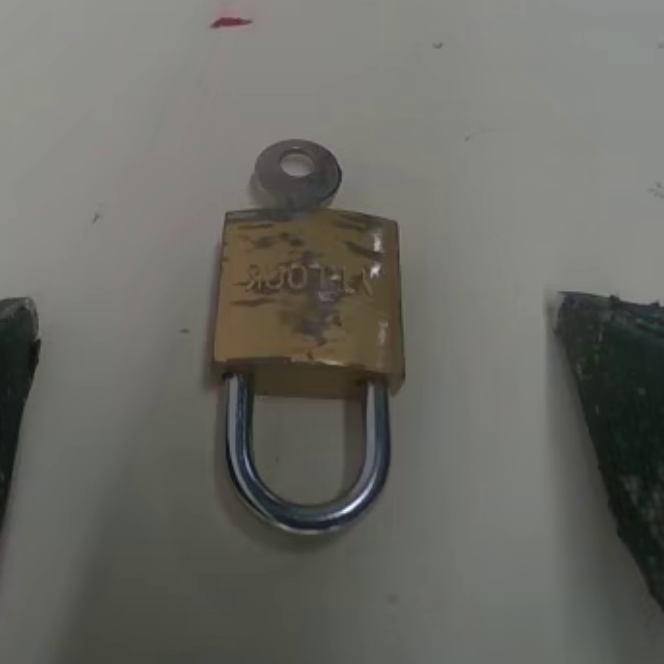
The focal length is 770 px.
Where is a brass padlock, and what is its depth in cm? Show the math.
Pixel: (307, 296)
Opposite edges: (213, 337), (402, 337)
Size in the image = 402 - 213 = 189 px
True size ~ 2.3 cm
Distance = focal length * true size / size in the image = 770 * 2.3 / 189 = 9.4 cm
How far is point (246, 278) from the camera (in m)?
0.098
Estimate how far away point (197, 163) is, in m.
0.122
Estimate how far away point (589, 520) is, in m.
0.093
